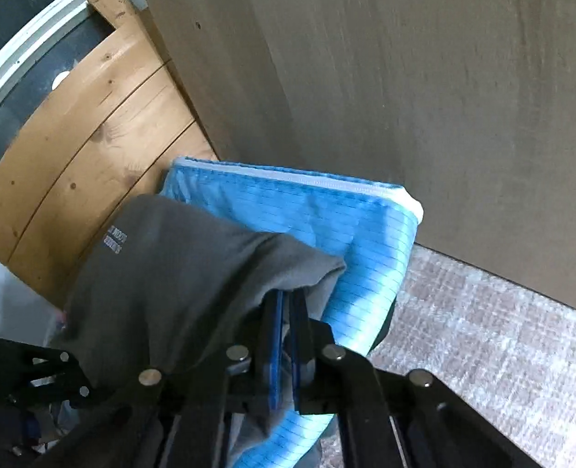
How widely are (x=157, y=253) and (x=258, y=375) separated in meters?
0.178

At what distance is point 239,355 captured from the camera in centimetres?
8.3

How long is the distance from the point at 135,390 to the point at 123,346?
16.0 cm

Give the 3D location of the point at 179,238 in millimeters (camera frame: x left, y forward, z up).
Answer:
(87, 216, -4)

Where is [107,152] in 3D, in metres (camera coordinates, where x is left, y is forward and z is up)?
(0.249, 0.321, 0.110)

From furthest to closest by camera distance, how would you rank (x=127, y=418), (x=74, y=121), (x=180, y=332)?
(x=74, y=121)
(x=180, y=332)
(x=127, y=418)

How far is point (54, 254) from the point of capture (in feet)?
0.987

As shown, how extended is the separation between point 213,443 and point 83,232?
0.394m

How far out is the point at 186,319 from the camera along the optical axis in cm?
17.7

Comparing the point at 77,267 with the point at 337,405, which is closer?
the point at 337,405

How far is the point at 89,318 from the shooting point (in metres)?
0.205

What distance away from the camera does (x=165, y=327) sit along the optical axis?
0.183 metres

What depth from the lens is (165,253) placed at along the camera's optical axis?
0.714 feet

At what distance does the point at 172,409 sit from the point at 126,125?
381 mm

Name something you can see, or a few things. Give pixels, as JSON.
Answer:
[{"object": "large grey-brown panel", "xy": [445, 77]}, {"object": "blue striped garment", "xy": [330, 229]}]

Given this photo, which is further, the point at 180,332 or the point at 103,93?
the point at 103,93

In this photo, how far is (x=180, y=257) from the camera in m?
0.207

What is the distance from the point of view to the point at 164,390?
0.068 meters
